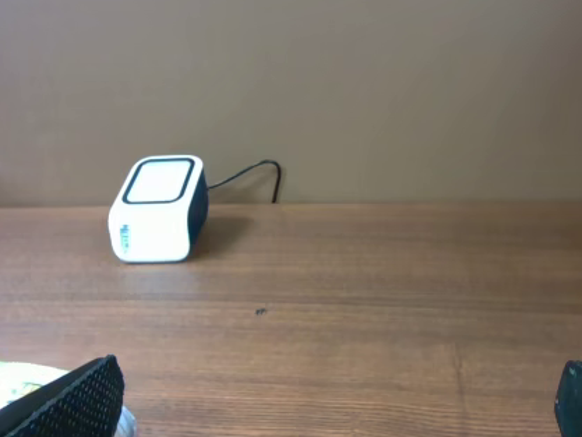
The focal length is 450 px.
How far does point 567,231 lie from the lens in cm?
49.9

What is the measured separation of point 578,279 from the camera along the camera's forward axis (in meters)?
0.413

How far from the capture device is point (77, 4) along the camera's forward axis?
1.915 ft

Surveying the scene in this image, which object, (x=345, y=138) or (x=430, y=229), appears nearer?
(x=430, y=229)

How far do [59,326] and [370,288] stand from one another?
0.290m

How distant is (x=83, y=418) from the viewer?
86mm

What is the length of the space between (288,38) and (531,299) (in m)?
0.404

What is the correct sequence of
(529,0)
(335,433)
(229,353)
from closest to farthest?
(335,433) → (229,353) → (529,0)

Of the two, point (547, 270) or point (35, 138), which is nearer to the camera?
point (547, 270)

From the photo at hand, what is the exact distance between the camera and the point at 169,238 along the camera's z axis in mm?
509

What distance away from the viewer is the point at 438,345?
358 millimetres

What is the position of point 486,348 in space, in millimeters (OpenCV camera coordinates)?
(157, 104, 349)

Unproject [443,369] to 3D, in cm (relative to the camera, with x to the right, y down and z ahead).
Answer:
(11.6, 11.5, 33.5)

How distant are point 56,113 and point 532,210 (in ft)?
2.142

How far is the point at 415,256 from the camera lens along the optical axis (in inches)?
18.95

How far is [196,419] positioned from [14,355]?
188mm

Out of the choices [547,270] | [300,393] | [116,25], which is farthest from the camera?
[116,25]

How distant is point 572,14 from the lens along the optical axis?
486 mm

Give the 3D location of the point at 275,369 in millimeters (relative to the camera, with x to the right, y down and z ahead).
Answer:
(-11, 117, 356)

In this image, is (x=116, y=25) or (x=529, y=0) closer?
(x=529, y=0)

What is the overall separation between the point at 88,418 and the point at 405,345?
1.025 ft

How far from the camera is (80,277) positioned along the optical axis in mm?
513

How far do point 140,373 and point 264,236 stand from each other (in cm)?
22.8
